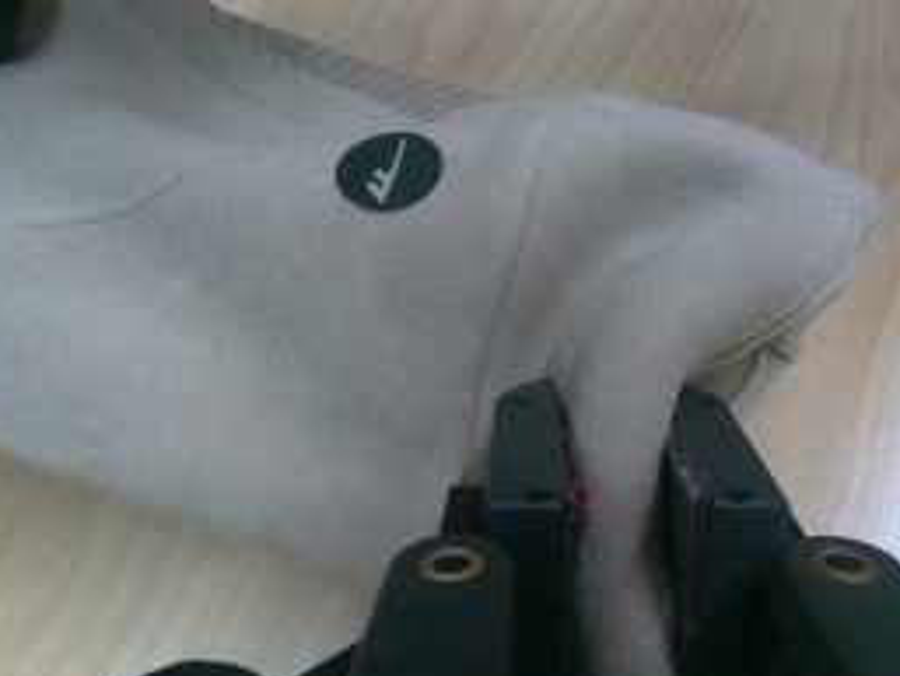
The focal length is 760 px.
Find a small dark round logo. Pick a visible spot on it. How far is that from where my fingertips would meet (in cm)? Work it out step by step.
Where the fingertips would meet: at (597, 471), depth ≈ 11.4 cm
Small dark round logo: at (390, 166), depth ≈ 13.3 cm
Forward = object depth − fingertip depth = 13.3 − 11.4 = 1.9 cm
Right of the fingertips ≈ -3.4 cm
Down from the fingertips ≈ -5.2 cm
Total distance = √(forward² + right² + down²) = √(1.9² + (-3.4)² + (-5.2)²) = 6.5 cm
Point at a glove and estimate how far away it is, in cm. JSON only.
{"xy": [194, 253], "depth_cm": 12.5}
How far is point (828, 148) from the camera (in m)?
0.179
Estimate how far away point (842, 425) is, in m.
0.150
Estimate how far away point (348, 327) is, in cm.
12.0
